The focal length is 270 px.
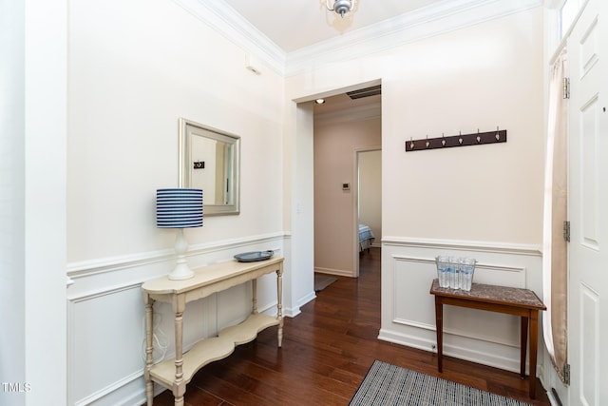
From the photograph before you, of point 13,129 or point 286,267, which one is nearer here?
point 13,129

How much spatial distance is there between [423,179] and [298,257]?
166cm

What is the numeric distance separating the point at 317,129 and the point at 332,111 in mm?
461

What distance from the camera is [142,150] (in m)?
1.79

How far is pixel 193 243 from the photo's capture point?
2111 millimetres

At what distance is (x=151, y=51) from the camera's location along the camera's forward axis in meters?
1.84

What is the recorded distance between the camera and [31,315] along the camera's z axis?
1128mm

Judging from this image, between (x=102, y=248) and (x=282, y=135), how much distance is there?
2137 mm

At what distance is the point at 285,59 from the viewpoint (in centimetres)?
312

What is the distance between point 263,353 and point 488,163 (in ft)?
8.00

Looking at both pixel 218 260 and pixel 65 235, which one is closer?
pixel 65 235

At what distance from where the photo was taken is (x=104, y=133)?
160 cm

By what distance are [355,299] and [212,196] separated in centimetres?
240

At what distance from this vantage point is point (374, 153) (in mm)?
7926

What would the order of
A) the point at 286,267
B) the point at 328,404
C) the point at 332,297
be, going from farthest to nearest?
the point at 332,297, the point at 286,267, the point at 328,404

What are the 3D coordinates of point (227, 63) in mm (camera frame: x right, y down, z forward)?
(-685, -1251, 2422)

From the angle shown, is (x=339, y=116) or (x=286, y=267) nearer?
(x=286, y=267)

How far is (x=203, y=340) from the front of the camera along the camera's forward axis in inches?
81.6

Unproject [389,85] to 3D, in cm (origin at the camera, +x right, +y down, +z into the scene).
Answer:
(80, -111, 255)

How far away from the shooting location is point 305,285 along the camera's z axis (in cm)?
343

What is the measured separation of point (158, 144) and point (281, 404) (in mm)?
1918

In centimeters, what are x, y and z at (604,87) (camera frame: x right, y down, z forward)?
(128, -49, 115)

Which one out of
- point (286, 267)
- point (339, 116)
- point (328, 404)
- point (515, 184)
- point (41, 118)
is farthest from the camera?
point (339, 116)
